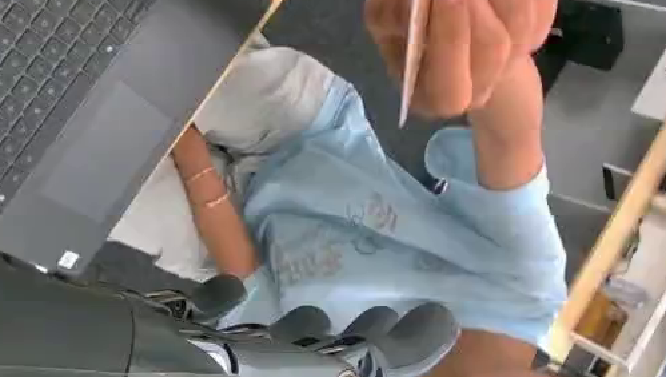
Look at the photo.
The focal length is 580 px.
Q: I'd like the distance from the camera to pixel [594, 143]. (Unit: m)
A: 2.34 m.
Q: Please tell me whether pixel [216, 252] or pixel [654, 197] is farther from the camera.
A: Pixel [654, 197].
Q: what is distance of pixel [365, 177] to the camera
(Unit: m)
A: 0.76 m.
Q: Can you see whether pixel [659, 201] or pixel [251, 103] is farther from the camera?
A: Pixel [659, 201].
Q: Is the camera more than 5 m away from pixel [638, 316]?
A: No.
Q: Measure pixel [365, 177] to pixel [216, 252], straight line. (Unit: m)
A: 0.23 m.
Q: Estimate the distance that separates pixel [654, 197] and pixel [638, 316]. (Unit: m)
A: 0.47 m.
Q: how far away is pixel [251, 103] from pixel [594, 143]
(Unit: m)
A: 1.91 m.
